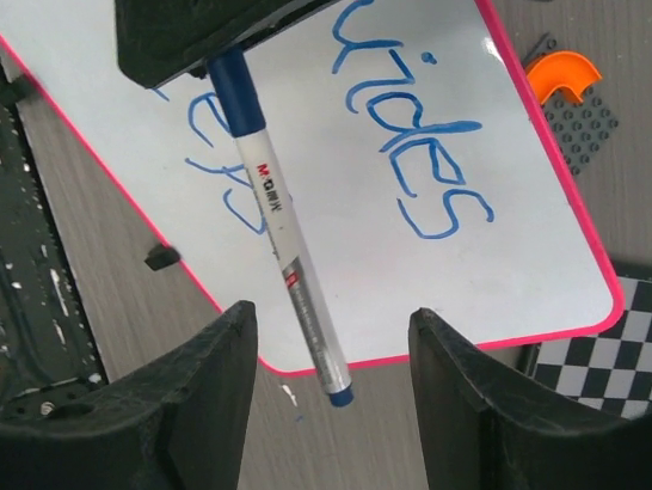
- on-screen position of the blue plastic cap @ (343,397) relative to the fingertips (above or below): Below
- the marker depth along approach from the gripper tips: 4.8 cm
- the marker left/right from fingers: Left 2.8 cm
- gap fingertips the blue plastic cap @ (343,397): 4.6 cm
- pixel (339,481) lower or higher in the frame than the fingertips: Lower
